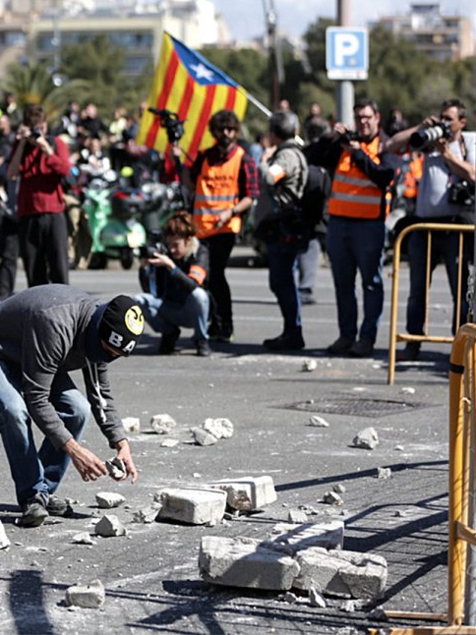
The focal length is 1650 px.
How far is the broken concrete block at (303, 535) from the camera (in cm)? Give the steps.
Edge pixels: (270, 537), (344, 534)
True span ≈ 29.5 cm
Apparent span = √((344 − 270)² + (537 − 534)²) = 74 px
Depth = focal length × true span / apparent span = 1650 × 29.5 / 74 = 657.8 cm
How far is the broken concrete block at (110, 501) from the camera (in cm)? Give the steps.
Edge pixels: (95, 499), (125, 499)
True span ≈ 14.2 cm
Apparent span = 125 − 95 = 30 px
Depth = focal length × true span / apparent span = 1650 × 14.2 / 30 = 781.0 cm
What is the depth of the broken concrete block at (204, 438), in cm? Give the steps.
Edge pixels: (190, 429), (216, 442)
True span ≈ 16.5 cm
Apparent span = √((216 − 190)² + (442 − 429)²) = 29 px
Depth = focal length × true span / apparent span = 1650 × 16.5 / 29 = 938.8 cm
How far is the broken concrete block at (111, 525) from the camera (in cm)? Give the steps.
Edge pixels: (94, 529), (125, 529)
True span ≈ 13.3 cm
Apparent span = 125 − 94 = 31 px
Depth = focal length × true span / apparent span = 1650 × 13.3 / 31 = 707.9 cm
